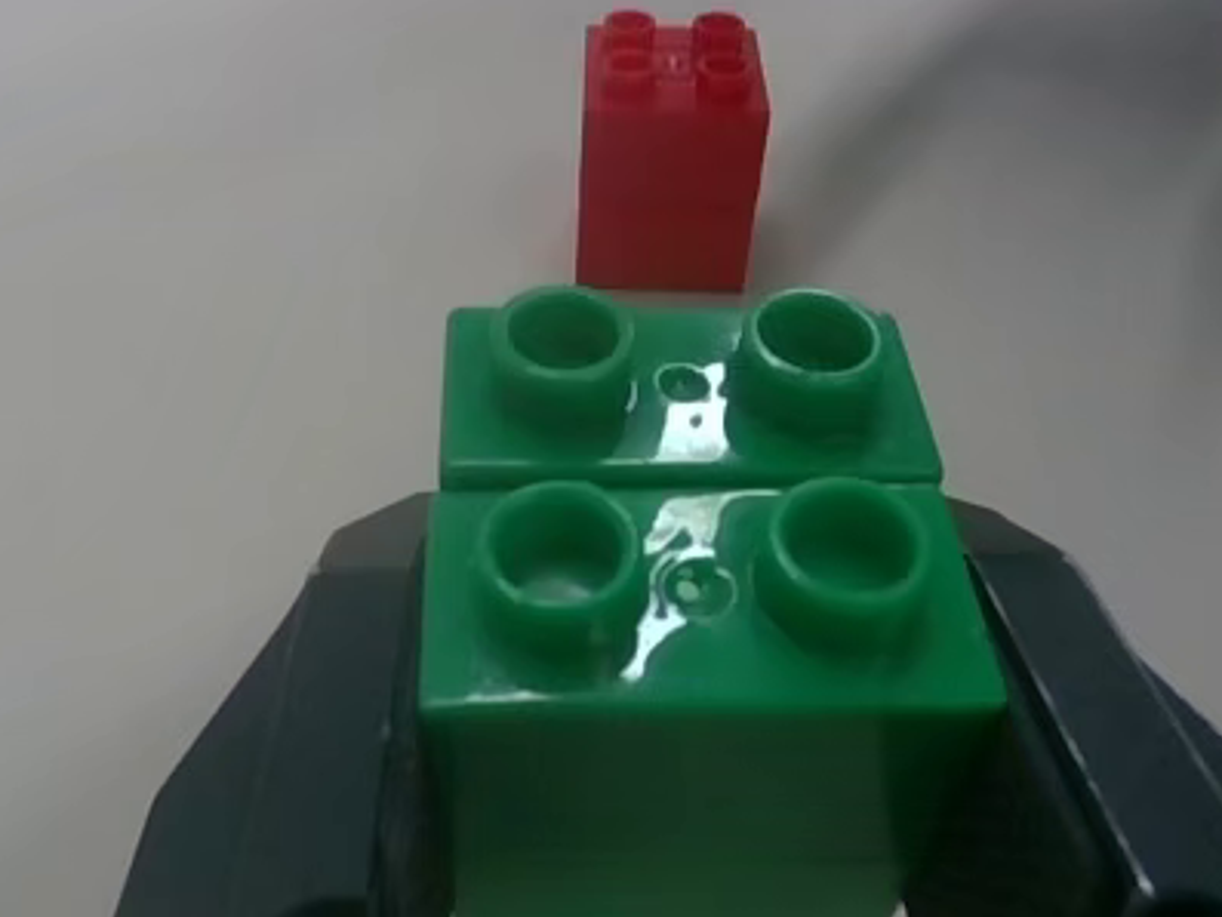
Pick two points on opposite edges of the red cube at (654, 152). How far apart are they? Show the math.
Physical size: about 3.1 cm
Edge pixels: (582, 149), (764, 157)
Apparent size = sqrt((764 - 582)^2 + (157 - 149)^2) = 182 px
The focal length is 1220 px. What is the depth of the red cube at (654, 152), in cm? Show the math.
Distance from the camera = focal length * physical size / apparent size = 1220 * 3.1 / 182 = 20.8 cm
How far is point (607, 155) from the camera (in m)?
0.208
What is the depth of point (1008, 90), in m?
0.277
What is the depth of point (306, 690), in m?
0.068
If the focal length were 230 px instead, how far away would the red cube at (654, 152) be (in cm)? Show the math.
Distance from the camera = focal length * physical size / apparent size = 230 * 3.1 / 182 = 3.9 cm
